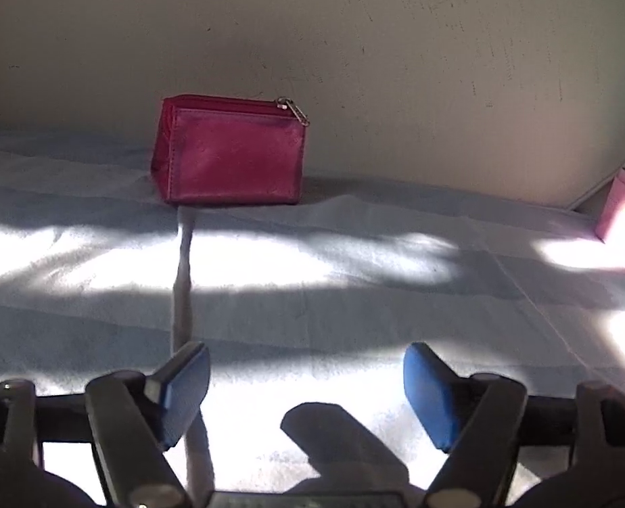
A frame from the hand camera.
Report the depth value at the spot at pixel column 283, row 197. 35.2 cm
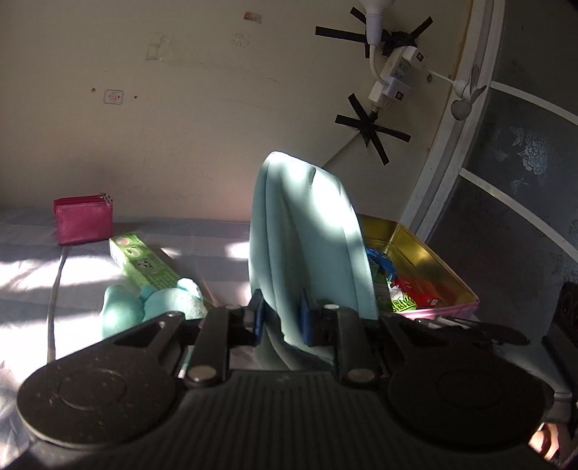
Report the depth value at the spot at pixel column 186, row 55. 34.3 cm
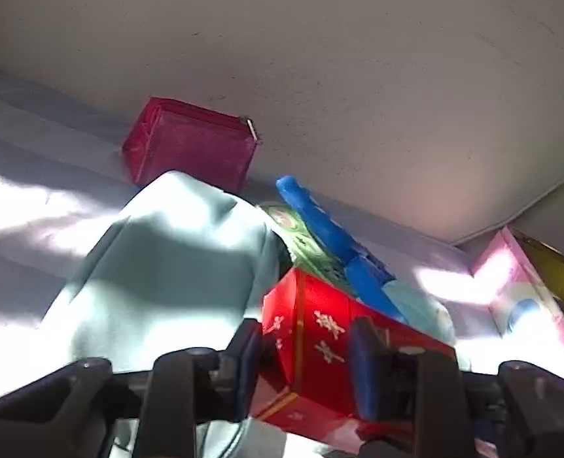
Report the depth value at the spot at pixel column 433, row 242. 57.2 cm
